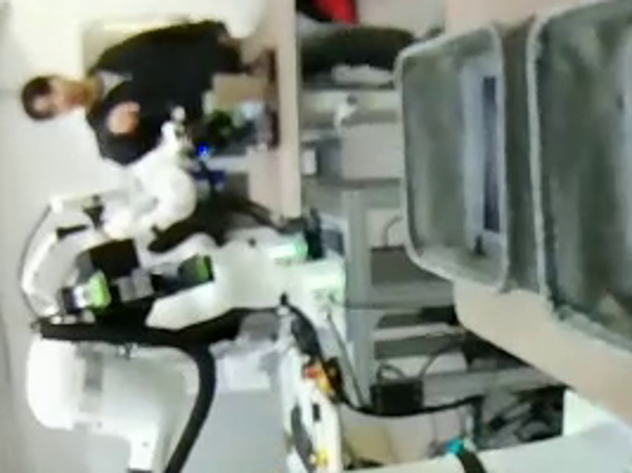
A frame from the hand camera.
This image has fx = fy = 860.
Operator: Which is closest to the camera between the surface at <431, 386> and the surface at <630, 53>?
Robot: the surface at <630, 53>
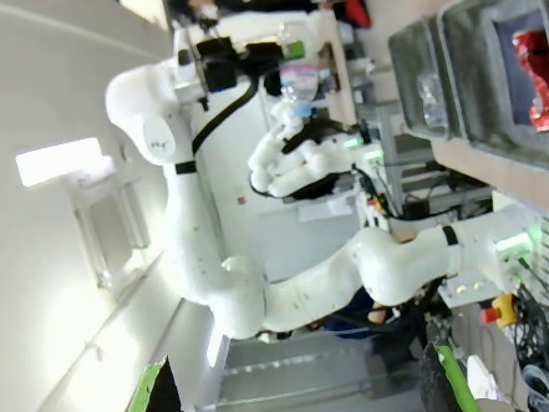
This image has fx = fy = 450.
Operator: Which is closest to the camera between the surface at <315, 233> and the surface at <85, 398>?
Robot: the surface at <85, 398>
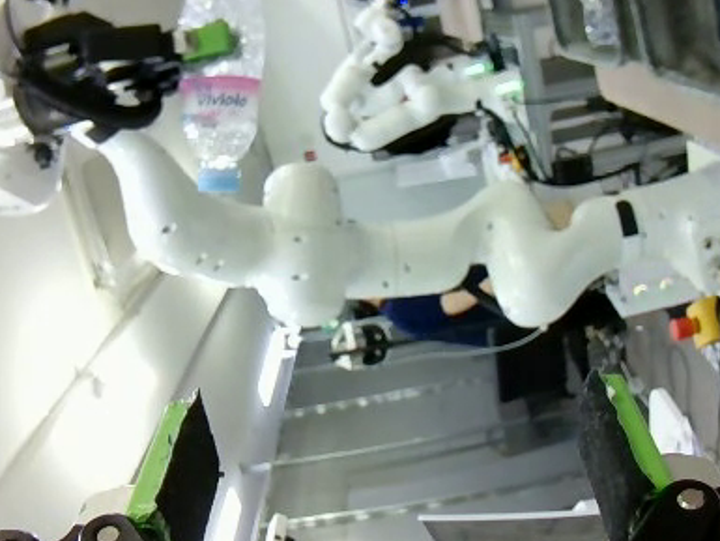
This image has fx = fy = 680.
Operator: Which is closest to the camera between the surface at <707, 311> and the surface at <593, 98>?
Robot: the surface at <707, 311>
